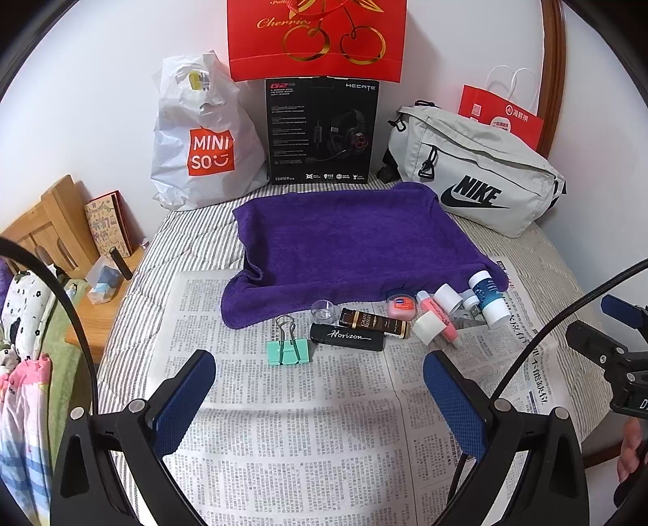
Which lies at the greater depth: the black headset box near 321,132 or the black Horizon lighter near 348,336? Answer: the black headset box
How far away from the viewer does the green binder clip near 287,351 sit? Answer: 0.245 m
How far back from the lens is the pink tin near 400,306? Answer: 0.276 m
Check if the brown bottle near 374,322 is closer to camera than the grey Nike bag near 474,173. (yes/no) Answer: yes
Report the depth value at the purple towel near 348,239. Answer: 0.377 m
